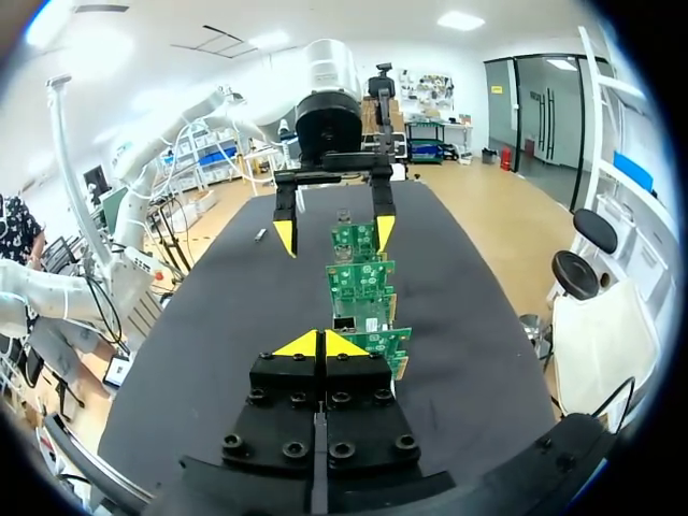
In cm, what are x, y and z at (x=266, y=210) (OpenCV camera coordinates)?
(-21.2, -13.6, 72.6)

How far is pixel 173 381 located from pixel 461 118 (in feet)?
16.581

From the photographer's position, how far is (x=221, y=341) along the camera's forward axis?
32.2 cm

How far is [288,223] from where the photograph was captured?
0.771ft

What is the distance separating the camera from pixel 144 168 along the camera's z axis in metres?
0.587

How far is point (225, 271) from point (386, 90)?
2.368m

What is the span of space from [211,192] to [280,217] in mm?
3710

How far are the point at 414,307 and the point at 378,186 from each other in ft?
0.659

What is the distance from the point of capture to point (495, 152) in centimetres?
322.5

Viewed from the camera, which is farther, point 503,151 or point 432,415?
point 503,151

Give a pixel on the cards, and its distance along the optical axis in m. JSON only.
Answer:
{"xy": [361, 281], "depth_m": 0.222}

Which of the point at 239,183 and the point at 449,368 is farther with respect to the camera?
the point at 239,183

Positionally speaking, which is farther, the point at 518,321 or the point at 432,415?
the point at 518,321

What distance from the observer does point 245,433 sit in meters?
0.050

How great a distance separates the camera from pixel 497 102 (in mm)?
2817

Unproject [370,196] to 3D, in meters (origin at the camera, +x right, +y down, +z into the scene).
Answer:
(0.128, -0.175, 0.701)

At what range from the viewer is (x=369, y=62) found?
2.940 meters

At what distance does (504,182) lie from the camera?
260.9 centimetres
